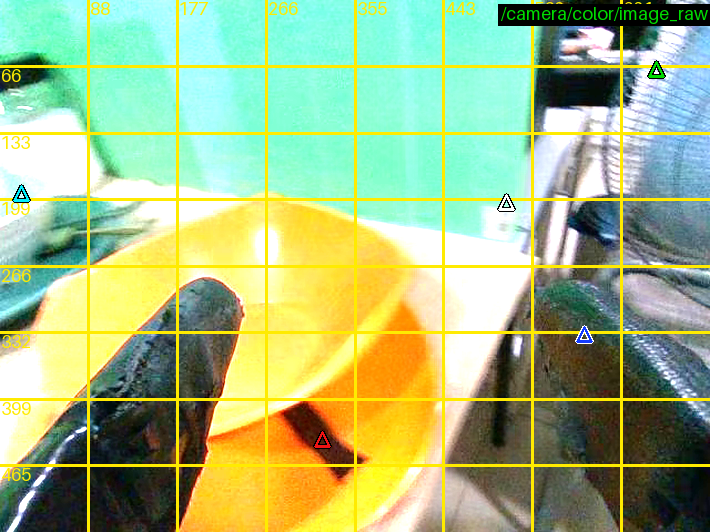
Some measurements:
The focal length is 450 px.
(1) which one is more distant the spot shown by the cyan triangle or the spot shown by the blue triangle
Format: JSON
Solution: {"estimate": "spot shown by the cyan triangle"}
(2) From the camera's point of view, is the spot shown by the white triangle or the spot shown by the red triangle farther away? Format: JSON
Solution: {"estimate": "spot shown by the white triangle"}
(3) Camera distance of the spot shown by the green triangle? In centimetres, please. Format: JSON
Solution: {"estimate_cm": 49.0}
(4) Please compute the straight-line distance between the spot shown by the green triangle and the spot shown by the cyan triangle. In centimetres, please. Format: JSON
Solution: {"estimate_cm": 65.1}
